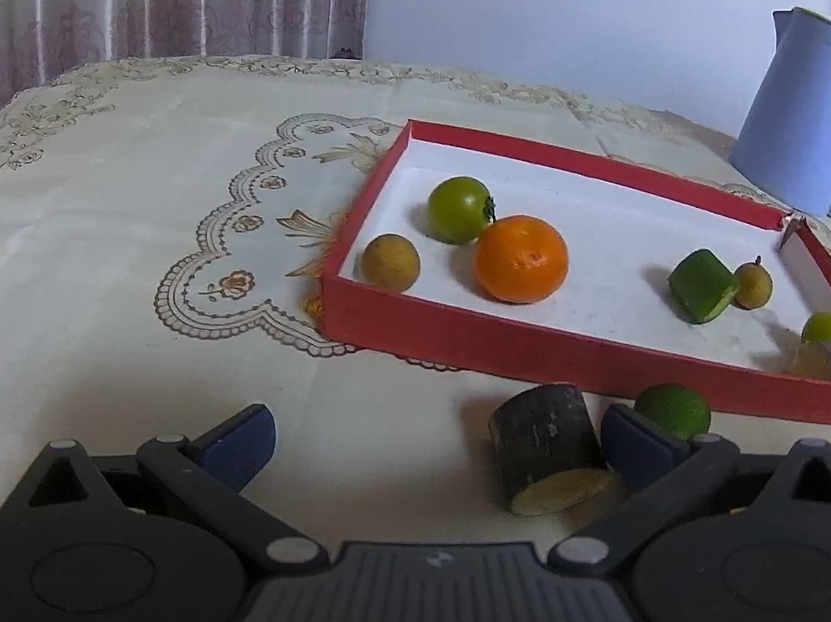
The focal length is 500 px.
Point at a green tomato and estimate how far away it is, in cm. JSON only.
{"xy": [461, 210], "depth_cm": 25.3}
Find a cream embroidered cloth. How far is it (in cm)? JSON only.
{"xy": [126, 238], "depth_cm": 23.6}
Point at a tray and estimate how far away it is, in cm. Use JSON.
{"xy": [443, 321], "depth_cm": 18.4}
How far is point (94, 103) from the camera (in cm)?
39.4
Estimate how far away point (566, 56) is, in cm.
105.3
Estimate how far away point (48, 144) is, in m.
0.316
